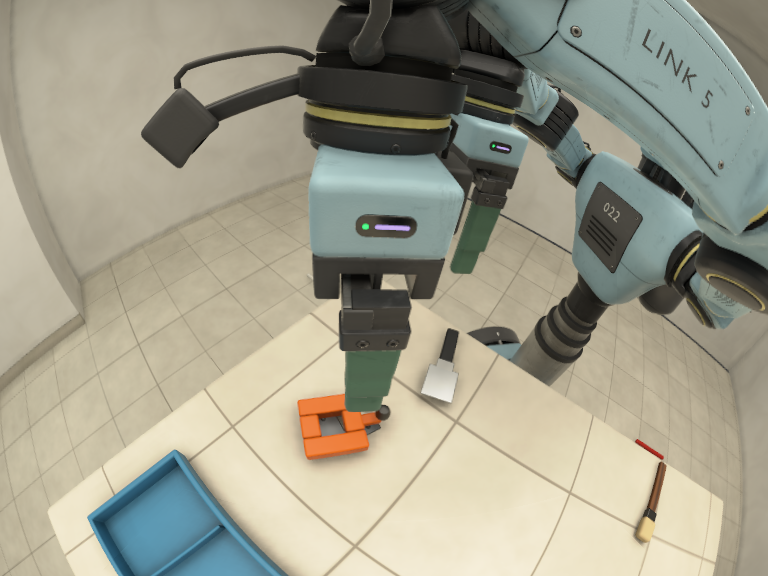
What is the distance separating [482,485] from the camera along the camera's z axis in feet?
0.945

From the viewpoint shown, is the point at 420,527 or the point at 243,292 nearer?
the point at 420,527

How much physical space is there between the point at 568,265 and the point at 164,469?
2734 millimetres

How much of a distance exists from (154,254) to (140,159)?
677 millimetres

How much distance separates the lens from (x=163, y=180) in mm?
1611

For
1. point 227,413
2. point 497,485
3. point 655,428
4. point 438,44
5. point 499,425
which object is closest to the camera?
point 438,44

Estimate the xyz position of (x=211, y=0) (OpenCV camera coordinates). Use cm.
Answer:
(-113.4, -189.0, 103.8)

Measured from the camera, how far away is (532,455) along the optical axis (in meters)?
0.318

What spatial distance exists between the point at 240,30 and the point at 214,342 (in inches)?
82.67

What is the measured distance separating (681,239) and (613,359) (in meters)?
1.638

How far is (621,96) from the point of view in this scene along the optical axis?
0.062m

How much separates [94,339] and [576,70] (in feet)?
6.556

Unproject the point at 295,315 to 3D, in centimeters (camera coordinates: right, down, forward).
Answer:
(-45.1, 14.0, 146.1)

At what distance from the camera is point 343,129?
0.091 m

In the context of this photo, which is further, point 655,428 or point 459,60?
point 655,428

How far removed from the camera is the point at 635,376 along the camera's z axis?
1396 millimetres

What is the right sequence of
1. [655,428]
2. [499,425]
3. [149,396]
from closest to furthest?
[499,425] < [149,396] < [655,428]

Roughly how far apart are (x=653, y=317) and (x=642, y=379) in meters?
0.931

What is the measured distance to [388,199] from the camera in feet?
0.273

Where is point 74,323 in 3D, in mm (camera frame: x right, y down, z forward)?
(-1825, 209, 1052)

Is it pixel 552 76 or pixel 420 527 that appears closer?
pixel 552 76

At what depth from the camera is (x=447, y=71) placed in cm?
8.8

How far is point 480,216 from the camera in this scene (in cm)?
21.7
